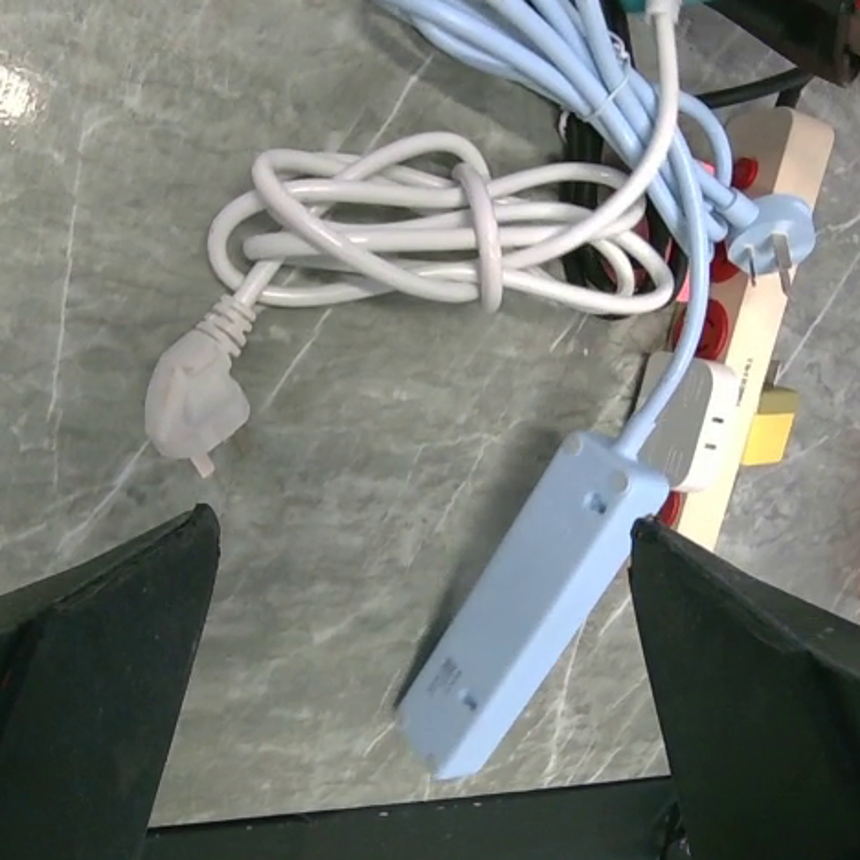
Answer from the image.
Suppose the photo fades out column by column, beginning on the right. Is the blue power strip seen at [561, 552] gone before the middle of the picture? Yes
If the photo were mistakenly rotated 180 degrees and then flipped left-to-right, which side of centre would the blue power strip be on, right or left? Right
